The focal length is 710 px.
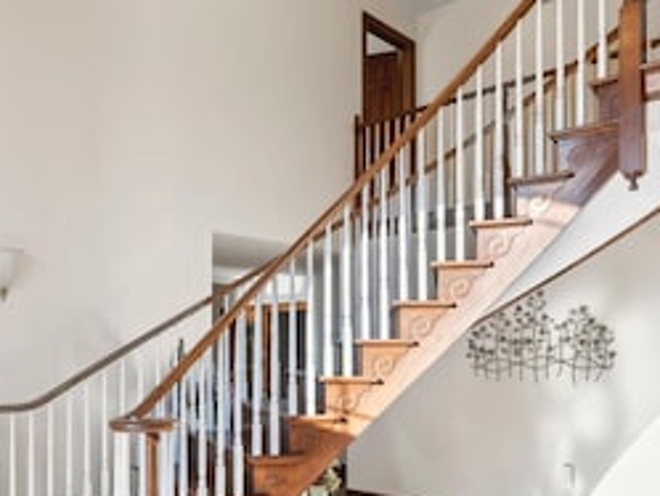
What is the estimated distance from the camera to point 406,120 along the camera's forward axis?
6.67 meters

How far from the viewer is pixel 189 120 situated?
17.2ft

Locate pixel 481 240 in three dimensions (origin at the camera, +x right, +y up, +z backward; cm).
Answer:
(75, 1, -369)

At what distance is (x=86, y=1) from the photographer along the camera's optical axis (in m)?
4.74

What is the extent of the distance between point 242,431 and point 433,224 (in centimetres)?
202

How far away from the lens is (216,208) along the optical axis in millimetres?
5328

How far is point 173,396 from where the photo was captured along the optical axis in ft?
11.6

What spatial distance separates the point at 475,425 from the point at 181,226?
297 centimetres

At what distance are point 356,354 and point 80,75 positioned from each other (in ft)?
8.08

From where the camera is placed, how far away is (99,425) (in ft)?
13.9

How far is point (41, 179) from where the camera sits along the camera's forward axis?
431 centimetres

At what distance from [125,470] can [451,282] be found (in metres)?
1.82

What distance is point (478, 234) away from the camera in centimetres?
370

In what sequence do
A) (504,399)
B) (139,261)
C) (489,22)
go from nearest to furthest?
(139,261)
(504,399)
(489,22)

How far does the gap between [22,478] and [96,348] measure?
92 cm

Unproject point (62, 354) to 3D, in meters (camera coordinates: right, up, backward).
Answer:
(-1.65, -0.67, -4.26)

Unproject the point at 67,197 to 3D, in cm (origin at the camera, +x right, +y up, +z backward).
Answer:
(-163, 28, -442)

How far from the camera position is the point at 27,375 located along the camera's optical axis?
4080 millimetres

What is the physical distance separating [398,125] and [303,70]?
958 millimetres

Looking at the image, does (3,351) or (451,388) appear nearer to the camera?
(3,351)

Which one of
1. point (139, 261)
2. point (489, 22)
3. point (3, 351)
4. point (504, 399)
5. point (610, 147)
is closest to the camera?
point (610, 147)

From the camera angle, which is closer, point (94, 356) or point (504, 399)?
point (94, 356)

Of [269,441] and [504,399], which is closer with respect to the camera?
[269,441]
